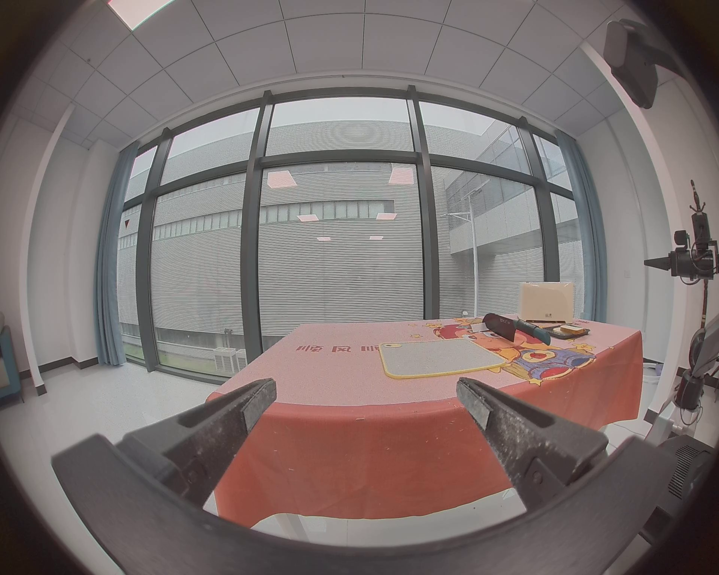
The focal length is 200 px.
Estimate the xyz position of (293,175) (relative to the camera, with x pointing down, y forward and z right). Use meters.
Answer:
(-0.984, 1.556, -0.587)

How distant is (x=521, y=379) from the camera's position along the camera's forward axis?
10.38 inches

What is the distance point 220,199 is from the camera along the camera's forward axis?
1.527 meters

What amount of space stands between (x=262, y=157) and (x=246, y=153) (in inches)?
7.95

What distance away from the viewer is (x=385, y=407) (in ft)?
0.804

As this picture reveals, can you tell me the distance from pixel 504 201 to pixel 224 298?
2844 millimetres

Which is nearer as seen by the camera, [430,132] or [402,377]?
[402,377]

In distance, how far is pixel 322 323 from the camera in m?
0.811

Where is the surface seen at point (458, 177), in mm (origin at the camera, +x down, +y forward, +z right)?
(-1014, 1568, 926)

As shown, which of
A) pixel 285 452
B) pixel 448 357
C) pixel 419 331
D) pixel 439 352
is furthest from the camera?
pixel 419 331

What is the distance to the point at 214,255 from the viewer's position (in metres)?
1.550

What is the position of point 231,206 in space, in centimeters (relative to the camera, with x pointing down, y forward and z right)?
(-73.8, 153.5, -117.2)

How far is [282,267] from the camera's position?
5.216 feet

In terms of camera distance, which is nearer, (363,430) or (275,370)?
(363,430)

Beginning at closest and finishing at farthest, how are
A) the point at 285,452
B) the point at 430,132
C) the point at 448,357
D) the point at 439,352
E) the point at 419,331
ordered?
the point at 285,452, the point at 448,357, the point at 439,352, the point at 419,331, the point at 430,132

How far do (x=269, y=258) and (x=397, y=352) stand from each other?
1.469 meters

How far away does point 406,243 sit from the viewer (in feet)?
5.272

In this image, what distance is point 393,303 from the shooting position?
1617mm

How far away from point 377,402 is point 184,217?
2362 mm

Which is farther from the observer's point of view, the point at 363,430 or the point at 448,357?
the point at 448,357

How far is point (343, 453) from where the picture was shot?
0.220 m

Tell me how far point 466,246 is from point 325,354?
1604 millimetres

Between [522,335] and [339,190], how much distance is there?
160.6 cm
